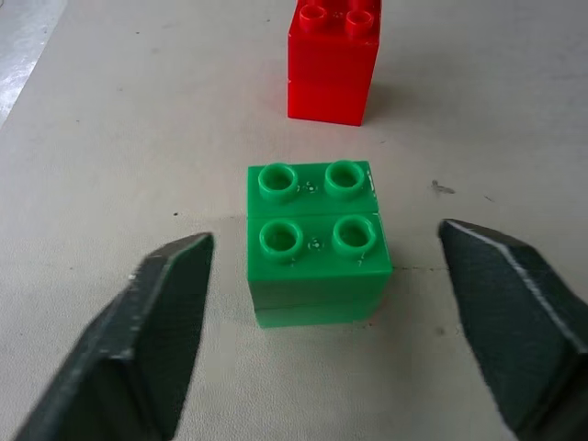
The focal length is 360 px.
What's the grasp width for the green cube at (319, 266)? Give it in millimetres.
It measures about 32 millimeters.
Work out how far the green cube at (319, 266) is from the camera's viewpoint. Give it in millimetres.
83 millimeters, roughly.
